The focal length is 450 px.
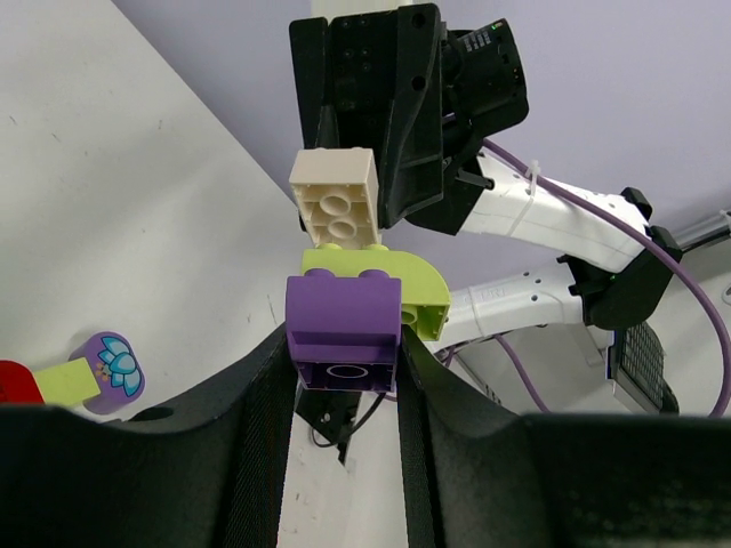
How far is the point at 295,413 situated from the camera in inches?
21.03

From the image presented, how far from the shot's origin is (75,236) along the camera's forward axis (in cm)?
42.2

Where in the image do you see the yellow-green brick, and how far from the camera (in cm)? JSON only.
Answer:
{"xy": [394, 265], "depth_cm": 14.4}

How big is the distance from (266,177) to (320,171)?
23.36 inches

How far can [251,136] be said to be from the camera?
734 millimetres

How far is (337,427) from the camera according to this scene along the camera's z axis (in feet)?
1.87

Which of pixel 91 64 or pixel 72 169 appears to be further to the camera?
pixel 91 64

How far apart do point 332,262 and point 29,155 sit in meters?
0.43

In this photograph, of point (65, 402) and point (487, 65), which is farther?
point (65, 402)

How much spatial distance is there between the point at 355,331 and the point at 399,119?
0.13 meters

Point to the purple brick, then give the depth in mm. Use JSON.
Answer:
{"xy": [344, 323], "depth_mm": 120}

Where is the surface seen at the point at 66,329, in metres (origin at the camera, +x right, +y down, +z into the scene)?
(-0.254, 0.045, 0.378)

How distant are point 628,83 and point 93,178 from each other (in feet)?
2.28

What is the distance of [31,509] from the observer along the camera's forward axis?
0.04m

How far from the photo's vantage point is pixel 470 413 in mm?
76

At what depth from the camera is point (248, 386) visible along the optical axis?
0.09m

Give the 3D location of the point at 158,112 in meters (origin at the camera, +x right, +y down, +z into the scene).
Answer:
(-0.276, -0.221, 0.595)

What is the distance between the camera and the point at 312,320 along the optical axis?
0.12 metres

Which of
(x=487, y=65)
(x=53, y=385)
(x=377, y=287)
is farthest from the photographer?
(x=53, y=385)
